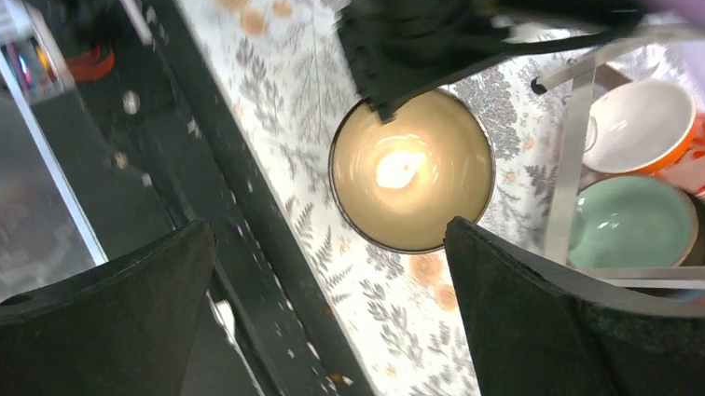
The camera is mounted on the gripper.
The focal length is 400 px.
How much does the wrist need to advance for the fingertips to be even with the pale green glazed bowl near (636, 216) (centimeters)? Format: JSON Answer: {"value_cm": 15.3}
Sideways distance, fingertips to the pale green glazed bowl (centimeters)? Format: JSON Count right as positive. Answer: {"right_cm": 31.8}
